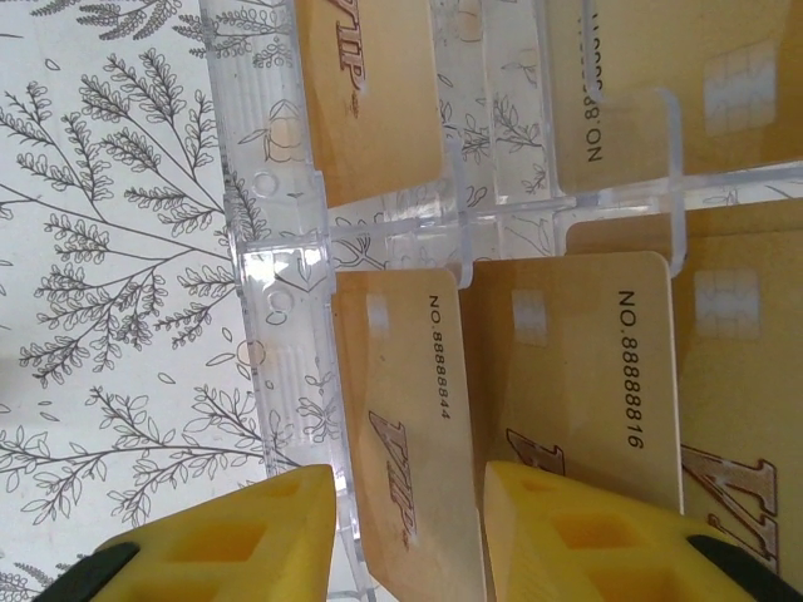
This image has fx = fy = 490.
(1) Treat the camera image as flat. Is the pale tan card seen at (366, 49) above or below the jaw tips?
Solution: Above
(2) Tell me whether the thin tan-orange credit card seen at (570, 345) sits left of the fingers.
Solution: No
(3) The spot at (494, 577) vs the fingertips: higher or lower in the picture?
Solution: Lower
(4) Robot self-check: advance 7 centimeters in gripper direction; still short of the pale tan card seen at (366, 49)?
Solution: No
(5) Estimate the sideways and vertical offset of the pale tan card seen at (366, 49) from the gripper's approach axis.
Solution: Left 0.9 centimeters, then up 7.6 centimeters
